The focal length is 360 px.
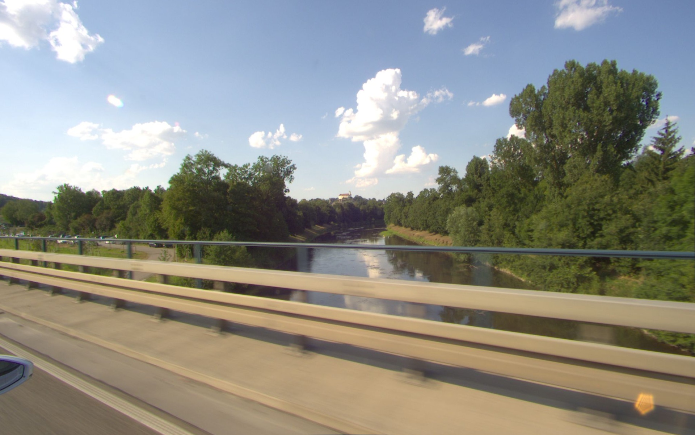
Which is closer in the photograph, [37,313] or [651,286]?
[37,313]

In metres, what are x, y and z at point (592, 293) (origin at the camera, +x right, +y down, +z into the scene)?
(27.26, 7.46, 39.70)

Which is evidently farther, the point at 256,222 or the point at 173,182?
the point at 256,222

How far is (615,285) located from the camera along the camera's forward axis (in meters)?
36.9

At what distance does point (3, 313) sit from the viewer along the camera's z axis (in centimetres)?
632

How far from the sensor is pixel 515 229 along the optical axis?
235 ft

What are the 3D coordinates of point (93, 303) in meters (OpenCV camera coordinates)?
(-4.59, 1.37, 6.41)

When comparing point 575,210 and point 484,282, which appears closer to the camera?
point 484,282

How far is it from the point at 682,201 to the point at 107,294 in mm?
41333

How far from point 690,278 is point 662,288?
196cm

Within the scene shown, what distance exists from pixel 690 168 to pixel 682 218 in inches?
238

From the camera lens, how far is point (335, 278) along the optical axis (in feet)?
11.6

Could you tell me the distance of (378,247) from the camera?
440 cm

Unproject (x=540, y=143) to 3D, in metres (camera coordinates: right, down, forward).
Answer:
(35.62, -14.38, 65.88)

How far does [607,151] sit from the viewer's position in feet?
196

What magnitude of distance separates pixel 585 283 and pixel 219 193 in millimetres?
64199

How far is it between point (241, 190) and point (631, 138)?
73028mm

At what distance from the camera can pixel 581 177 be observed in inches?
2176

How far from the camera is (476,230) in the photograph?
77021 millimetres

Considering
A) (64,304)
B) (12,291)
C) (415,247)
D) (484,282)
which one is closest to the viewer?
(484,282)

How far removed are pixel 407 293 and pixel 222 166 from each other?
47255 millimetres

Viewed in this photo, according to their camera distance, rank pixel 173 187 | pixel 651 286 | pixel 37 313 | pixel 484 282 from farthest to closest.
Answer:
pixel 173 187 > pixel 651 286 > pixel 37 313 > pixel 484 282

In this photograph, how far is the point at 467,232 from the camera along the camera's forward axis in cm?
7701
